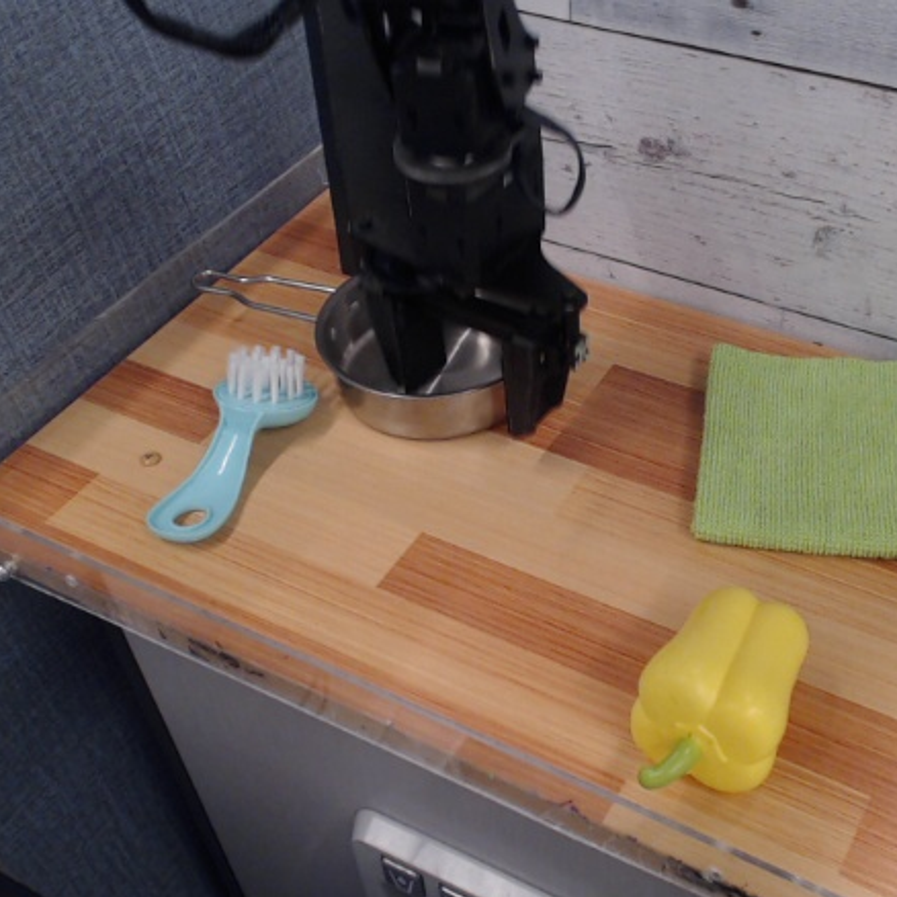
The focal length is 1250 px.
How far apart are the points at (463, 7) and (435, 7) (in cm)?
0.9
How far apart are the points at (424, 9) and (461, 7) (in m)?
0.015
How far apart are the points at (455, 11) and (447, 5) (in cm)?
0.8
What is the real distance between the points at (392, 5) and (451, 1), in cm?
2.7
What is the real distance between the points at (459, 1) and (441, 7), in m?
0.007
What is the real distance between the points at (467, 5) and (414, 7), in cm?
1.7
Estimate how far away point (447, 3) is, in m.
0.362
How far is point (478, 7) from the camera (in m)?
0.380
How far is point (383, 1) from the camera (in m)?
0.372
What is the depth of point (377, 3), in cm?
37.7
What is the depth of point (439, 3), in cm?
36.4
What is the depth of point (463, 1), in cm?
36.9
